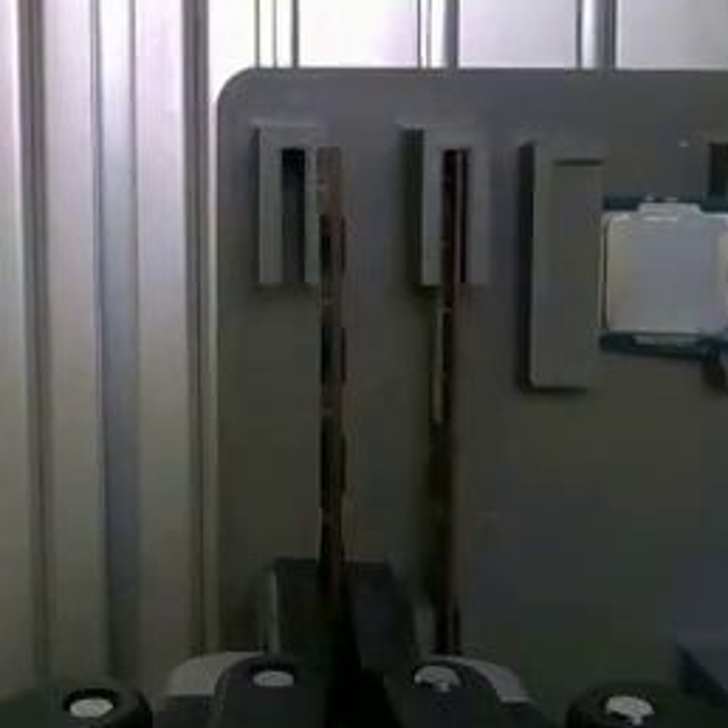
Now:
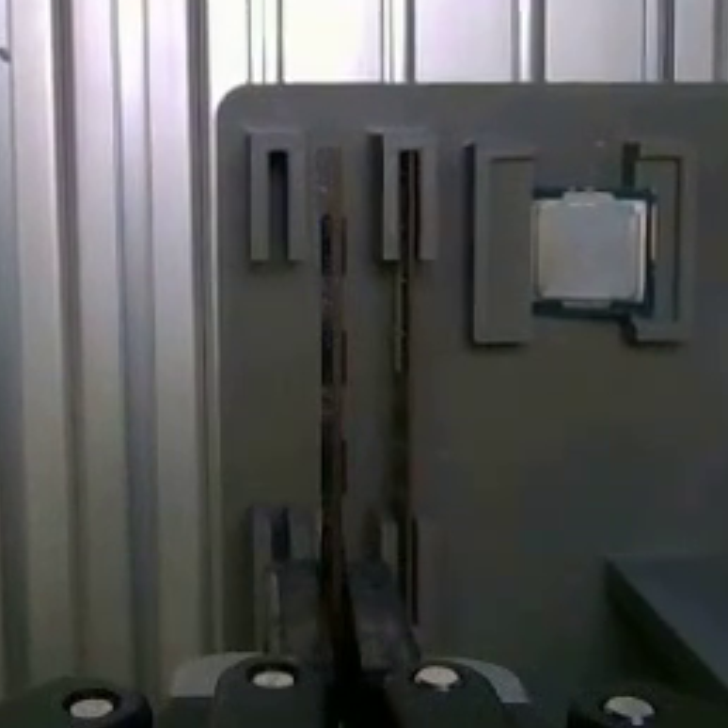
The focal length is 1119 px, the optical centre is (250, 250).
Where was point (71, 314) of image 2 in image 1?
[37, 345]
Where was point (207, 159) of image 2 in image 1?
[205, 159]
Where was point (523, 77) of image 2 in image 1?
[589, 65]
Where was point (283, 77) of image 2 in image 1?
[299, 61]
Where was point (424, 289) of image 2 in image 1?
[471, 320]
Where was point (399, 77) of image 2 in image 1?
[439, 63]
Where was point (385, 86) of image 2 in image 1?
[424, 72]
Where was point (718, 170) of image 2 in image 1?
out of view
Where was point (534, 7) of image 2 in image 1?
out of view
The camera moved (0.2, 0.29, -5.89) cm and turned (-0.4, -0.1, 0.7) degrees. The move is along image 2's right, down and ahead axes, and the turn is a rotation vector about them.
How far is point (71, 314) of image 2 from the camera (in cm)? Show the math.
Same point in image 1: (37, 345)
Lens distortion: small
With the camera's turn undone = (37, 345) rotated by (0.4, 0.1, -0.7) degrees = (40, 340)
Parallax in x = 40 - 71 = -31 px
Pixels from centre = 40 - 250 = -210 px
Depth = (focal length × move right - pixels from centre × move ahead) / parallax = (1119 × 0.2 - (-210) × (-5.89)) / (-31) = (223.8 - 1236.9) / (-31) = -1013.1 / (-31) = 32.7 cm
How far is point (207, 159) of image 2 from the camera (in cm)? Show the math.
Same point in image 1: (205, 159)
Lens distortion: small
With the camera's turn undone = (205, 159) rotated by (0.4, 0.1, -0.7) degrees = (206, 152)
Parallax in y = 152 - 159 = -7 px, too small to triangulate
Depth ≈ 33.0 cm
